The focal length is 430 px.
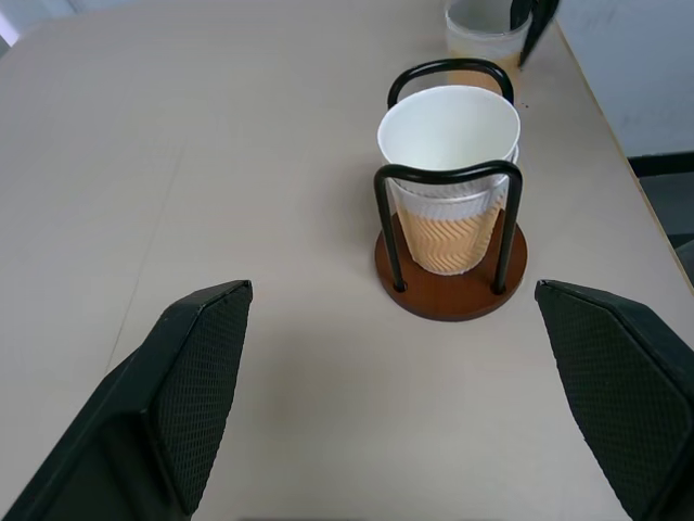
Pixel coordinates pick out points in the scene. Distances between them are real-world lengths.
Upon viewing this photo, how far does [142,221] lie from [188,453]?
14.43 inches

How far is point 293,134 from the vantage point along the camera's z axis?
41.1 cm

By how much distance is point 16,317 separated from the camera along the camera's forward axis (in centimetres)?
35.7

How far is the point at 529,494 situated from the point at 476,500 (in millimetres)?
27

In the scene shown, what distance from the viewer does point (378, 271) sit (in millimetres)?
301

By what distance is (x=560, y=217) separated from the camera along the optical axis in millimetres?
307

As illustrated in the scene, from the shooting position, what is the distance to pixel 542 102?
37.1cm

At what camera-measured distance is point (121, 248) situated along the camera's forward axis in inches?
14.81

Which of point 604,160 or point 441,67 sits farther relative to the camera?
point 604,160

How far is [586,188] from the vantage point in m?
0.32

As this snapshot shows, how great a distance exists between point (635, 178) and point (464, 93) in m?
0.17

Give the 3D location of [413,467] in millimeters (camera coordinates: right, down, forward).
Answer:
(36, 114, 236)

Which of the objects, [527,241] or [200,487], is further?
[527,241]

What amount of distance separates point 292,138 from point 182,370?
0.37 meters

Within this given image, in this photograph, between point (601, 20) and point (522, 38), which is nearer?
point (522, 38)

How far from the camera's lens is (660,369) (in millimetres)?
63

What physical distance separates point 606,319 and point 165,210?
38.6cm

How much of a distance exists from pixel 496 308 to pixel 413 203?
100mm

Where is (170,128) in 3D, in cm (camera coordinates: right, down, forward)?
(-19.1, -14.5, 45.8)

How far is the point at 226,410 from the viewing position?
8.5 centimetres

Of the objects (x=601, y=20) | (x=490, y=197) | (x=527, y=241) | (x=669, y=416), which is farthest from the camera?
(x=601, y=20)

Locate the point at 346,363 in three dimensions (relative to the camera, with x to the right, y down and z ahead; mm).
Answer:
(-1, 65, 275)

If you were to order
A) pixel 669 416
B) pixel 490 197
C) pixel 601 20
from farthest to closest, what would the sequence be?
pixel 601 20, pixel 490 197, pixel 669 416
